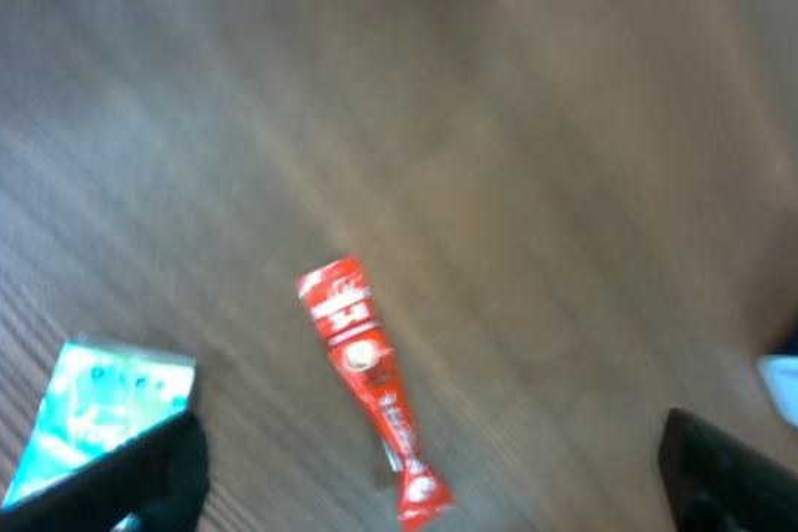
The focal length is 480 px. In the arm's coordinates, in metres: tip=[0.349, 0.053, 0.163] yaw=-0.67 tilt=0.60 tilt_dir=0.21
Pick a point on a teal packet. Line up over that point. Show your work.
Teal packet: at (118, 389)
Going straight down, the gripper lands at: (300, 326)
Error right in the picture ~ -0.079 m
Error up in the picture ~ -0.021 m
Picture right, in the arm's axes = (cos(yaw), sin(yaw)) = (cos(-0.67), sin(-0.67)) = (0.784, -0.621)
Picture up, in the arm's axes = (-sin(yaw), cos(yaw)) = (0.621, 0.784)
Move = error right * picture right + error up * picture up = -0.079 * (0.784, -0.621) + (-0.021) * (0.621, 0.784) = (-0.075, 0.033) m
Target = tip + move = (0.349, 0.053) + (-0.075, 0.033) = (0.274, 0.086) m
Length of the move = sqrt((-0.075)**2 + 0.033**2) = 0.082 m
Lined up already (within 0.02 m)? 0.082 >= 0.02, so no
